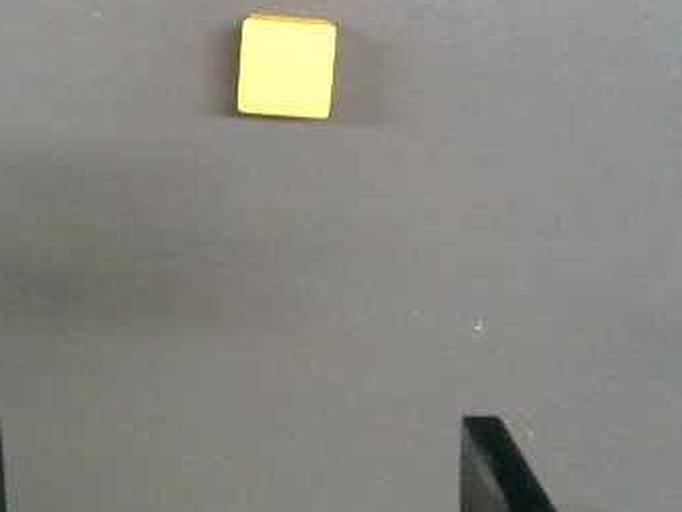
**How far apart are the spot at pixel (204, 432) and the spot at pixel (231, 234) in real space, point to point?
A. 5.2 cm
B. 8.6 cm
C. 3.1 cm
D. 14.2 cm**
D

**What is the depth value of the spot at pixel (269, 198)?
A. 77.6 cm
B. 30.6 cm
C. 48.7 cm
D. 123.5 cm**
C

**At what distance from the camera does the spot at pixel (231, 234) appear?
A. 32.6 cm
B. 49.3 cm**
B

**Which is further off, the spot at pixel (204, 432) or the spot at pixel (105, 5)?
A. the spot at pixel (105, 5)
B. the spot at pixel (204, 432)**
B

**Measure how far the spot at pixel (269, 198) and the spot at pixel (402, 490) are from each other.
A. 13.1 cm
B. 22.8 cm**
B

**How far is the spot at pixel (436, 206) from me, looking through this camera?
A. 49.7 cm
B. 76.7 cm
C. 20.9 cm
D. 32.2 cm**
A

